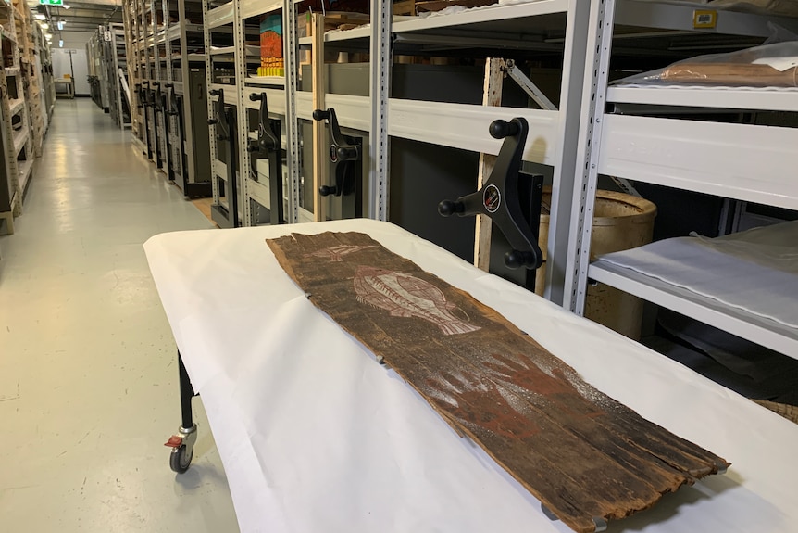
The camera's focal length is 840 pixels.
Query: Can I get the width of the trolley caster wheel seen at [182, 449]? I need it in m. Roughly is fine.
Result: 0.1 m
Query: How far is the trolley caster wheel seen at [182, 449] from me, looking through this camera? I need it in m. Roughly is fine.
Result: 2.7 m
